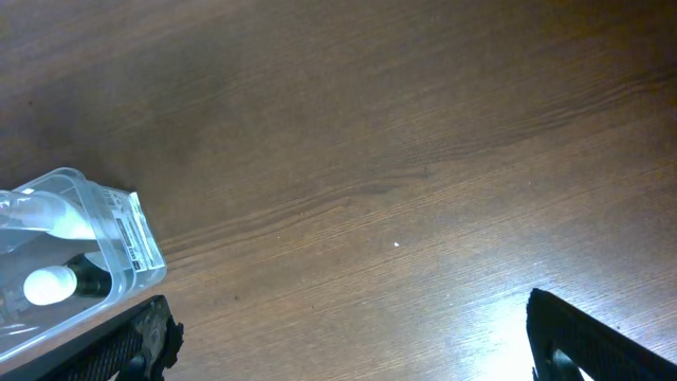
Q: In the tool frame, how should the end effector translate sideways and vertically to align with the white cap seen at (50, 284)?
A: 23.7 cm to the left, 11.7 cm down
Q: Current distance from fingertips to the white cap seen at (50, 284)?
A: Approximately 30.4 cm
